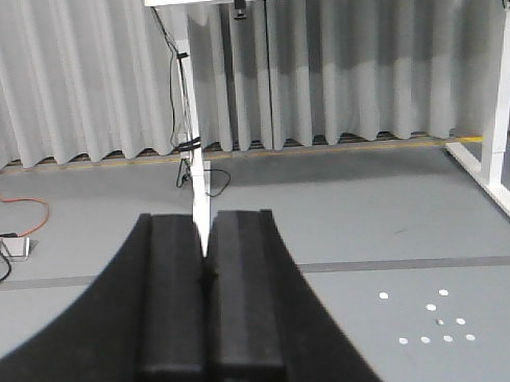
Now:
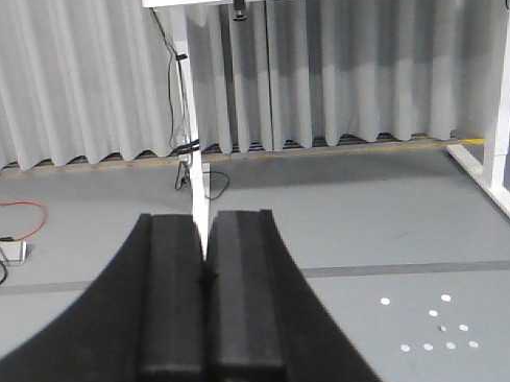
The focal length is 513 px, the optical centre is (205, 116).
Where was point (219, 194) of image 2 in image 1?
[220, 192]
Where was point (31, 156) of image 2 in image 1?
[34, 153]
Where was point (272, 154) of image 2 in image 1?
[272, 153]
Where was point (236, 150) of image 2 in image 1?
[236, 148]
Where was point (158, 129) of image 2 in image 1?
[159, 128]
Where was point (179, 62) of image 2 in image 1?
[180, 60]
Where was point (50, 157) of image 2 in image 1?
[52, 154]
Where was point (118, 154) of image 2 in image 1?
[120, 152]
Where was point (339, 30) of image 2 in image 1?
[339, 29]
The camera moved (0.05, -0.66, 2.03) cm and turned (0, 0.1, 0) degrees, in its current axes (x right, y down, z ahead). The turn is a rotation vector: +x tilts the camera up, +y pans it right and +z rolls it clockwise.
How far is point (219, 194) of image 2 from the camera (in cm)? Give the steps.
Same point in image 1: (220, 192)
Lens distortion: small
With the camera's turn undone = (220, 192) rotated by (0, -0.1, 0) degrees = (219, 192)
Shift in y = 192 - 194 = -2 px, too small to triangulate
Depth by eye ≈ 197.7 cm
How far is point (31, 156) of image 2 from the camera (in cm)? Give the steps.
Same point in image 1: (34, 153)
Lens distortion: small
With the camera's turn undone = (34, 153) rotated by (0, -0.1, 0) degrees = (33, 153)
Shift in y = 153 - 156 = -3 px, too small to triangulate
Depth by eye ≈ 231.7 cm
